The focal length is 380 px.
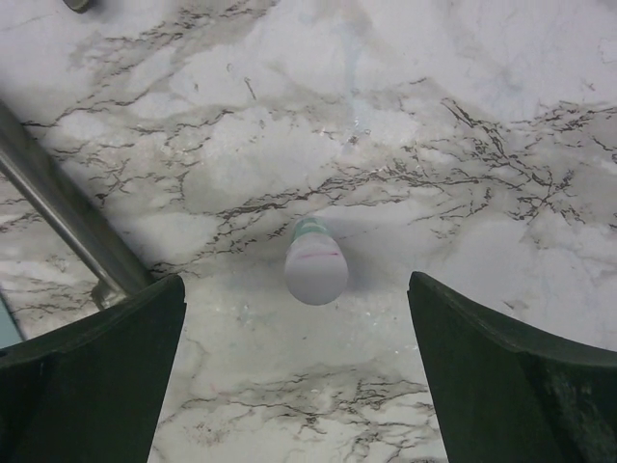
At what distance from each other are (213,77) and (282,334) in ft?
0.443

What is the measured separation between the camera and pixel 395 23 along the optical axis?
180 mm

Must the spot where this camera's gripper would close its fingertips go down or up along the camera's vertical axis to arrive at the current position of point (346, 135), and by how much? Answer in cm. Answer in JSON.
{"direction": "up", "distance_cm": 6.9}

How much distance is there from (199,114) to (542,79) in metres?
0.171

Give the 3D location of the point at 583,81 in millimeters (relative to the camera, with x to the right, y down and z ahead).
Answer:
(136, -76, 186)

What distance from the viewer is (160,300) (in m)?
0.123

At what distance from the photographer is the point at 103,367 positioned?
9.0cm

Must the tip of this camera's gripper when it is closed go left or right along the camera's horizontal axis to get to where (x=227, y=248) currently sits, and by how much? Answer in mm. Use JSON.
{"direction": "left", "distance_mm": 38}

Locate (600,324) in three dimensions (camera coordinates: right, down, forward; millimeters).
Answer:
(160, 50, 206)

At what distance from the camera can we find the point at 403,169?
0.627 feet

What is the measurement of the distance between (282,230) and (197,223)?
44 millimetres

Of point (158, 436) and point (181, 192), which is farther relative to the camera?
point (158, 436)

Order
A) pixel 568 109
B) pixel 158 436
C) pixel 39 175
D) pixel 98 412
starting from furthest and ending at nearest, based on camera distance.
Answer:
pixel 158 436 → pixel 568 109 → pixel 39 175 → pixel 98 412

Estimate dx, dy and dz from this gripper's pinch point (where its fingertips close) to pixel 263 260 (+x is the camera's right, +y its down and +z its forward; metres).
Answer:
(-0.019, -0.006, 0.048)

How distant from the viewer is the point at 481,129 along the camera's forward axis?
0.189 metres

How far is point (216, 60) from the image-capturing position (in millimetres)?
181

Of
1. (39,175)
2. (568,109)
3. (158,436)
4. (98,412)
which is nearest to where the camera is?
(98,412)

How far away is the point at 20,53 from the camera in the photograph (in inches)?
7.03

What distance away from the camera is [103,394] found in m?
0.090

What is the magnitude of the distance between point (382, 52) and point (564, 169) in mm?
111

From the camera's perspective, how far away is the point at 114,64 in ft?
0.591

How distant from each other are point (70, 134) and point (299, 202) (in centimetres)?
11.8

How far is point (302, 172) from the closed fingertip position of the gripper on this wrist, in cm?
6.5

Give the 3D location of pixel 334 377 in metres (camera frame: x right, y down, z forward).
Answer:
(0.012, 0.079, 0.208)

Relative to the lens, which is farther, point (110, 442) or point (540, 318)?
point (540, 318)

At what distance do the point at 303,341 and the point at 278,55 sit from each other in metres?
0.147

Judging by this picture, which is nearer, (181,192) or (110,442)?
(110,442)
